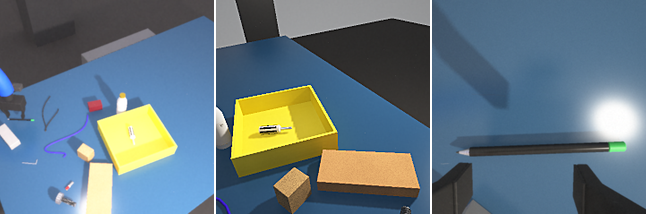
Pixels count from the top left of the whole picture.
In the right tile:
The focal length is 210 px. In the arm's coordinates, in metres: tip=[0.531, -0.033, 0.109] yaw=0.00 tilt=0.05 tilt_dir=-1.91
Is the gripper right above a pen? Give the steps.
Pen: at (544, 149)
Spot straight below the gripper: (526, 156)
Gap right in the picture ≈ 0.016 m
Gap up in the picture ≈ 0.010 m
Picture right, in the arm's axes = (cos(yaw), sin(yaw)) = (cos(0.00), sin(0.00)) = (1.000, 0.000)
Picture up, in the arm's axes = (-sin(yaw), cos(yaw)) = (0.000, 1.000)
Move = gap right × picture right + gap up × picture up = 0.016 × (1.000, 0.000) + 0.010 × (0.000, 1.000) = (0.016, 0.010) m
New position = tip + move = (0.531, -0.033) + (0.016, 0.010) = (0.547, -0.023) m
Length of the move = √(0.016² + 0.010²) = 0.019 m
Lined up (within 0.02 m)? 0.019 < 0.02, so yes
